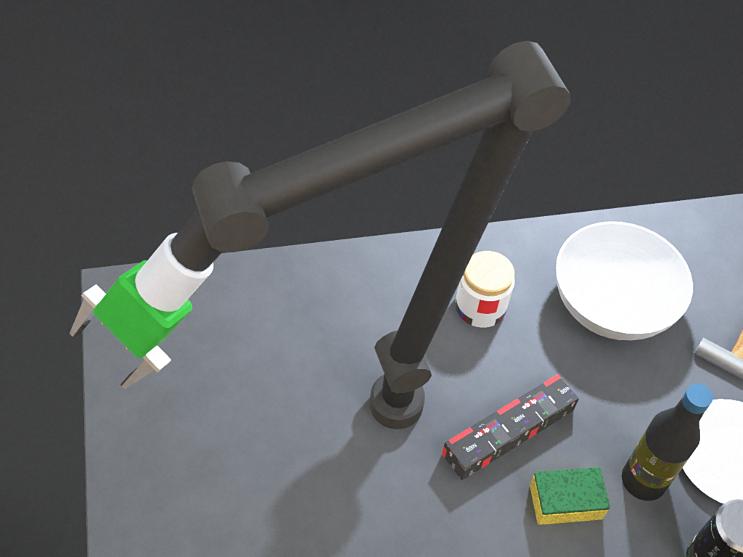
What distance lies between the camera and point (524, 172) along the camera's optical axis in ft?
9.161

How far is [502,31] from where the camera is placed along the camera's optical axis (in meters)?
3.117

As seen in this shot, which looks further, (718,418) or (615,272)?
(615,272)

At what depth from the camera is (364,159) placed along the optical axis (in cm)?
89.1

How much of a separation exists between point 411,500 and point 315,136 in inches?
66.68

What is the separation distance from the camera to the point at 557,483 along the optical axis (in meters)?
1.273

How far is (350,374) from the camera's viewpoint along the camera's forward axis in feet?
4.570

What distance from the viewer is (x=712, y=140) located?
289.6 cm

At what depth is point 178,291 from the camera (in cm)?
94.0

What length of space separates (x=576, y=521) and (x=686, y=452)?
0.578ft

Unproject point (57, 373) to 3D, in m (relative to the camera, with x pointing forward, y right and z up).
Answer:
(2.364, -0.733, -0.223)

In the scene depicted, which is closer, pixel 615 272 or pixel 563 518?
pixel 563 518

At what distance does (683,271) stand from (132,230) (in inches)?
62.39

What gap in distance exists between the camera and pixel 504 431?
4.312 ft

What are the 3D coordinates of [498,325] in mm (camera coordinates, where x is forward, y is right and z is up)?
(1451, 183, -67)

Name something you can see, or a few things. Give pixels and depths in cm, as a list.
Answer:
- box (509, 426): 131.9 cm
- sponge (569, 495): 126.4 cm

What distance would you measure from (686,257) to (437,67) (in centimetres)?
161.7

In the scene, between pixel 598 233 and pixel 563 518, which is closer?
pixel 563 518
